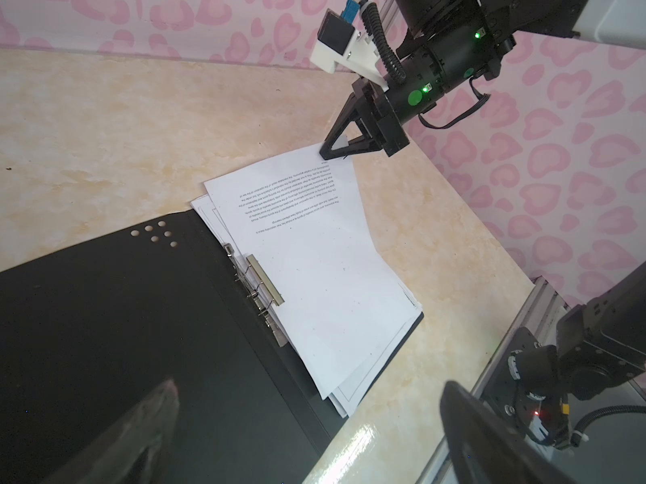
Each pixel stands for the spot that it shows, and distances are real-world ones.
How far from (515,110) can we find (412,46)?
471 mm

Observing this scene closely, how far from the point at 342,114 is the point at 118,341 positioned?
0.332 meters

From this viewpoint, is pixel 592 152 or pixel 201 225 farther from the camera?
pixel 592 152

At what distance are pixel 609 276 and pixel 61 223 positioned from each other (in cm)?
93.6

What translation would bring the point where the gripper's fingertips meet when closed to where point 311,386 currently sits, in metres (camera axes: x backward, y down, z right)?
(-0.211, 0.101, -0.008)

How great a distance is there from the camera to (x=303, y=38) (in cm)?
65.3

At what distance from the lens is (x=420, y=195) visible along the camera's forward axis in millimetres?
623

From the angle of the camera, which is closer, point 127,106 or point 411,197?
point 127,106

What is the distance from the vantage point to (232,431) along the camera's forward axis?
250 millimetres

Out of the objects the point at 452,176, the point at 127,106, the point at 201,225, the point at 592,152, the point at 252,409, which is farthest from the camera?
the point at 452,176

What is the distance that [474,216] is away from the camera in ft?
2.236

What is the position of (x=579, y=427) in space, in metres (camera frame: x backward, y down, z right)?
(-0.460, 0.277, 0.408)

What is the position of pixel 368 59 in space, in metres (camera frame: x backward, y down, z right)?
(-0.293, -0.183, 0.047)

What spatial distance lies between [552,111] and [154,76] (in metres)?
0.771

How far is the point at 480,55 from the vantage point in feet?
0.938

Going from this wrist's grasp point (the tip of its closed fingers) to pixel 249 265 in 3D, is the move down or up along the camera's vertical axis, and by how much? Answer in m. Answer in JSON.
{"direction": "up", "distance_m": 0.024}

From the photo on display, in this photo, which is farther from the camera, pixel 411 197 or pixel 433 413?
pixel 411 197

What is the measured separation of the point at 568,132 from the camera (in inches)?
22.99

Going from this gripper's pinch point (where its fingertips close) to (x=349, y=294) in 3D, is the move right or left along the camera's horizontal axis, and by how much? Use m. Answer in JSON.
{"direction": "right", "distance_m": 0.043}

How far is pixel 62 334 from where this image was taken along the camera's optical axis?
228 millimetres

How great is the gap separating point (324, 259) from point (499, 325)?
0.360 m

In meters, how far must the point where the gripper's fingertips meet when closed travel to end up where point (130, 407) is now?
0.224

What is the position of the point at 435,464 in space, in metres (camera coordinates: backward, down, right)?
(-0.329, 0.246, 0.131)

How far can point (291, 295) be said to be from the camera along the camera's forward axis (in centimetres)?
34.7

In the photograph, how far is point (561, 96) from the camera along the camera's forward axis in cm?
57.7

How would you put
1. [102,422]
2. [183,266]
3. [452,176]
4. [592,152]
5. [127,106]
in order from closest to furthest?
[102,422], [183,266], [127,106], [592,152], [452,176]

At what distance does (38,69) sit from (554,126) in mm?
908
